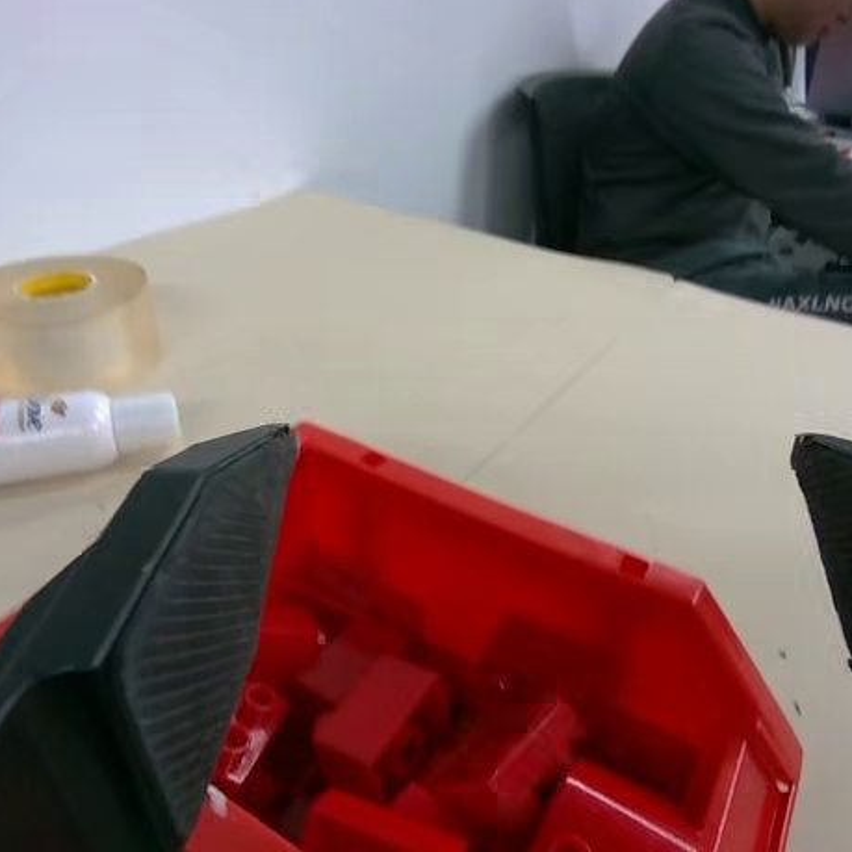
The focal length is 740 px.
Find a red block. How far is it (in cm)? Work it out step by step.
Pixel: (375, 739)
Endpoints: (330, 784), (435, 675)
Size in pixels = √((435 − 330)² + (784 − 675)²) = 151 px
Physical size ≈ 4.1 cm
Depth = focal length × physical size ÷ size in pixels = 740 × 4.1 ÷ 151 = 20.1 cm
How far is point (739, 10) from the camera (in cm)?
94.5
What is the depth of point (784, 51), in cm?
99.9
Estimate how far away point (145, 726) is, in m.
0.060
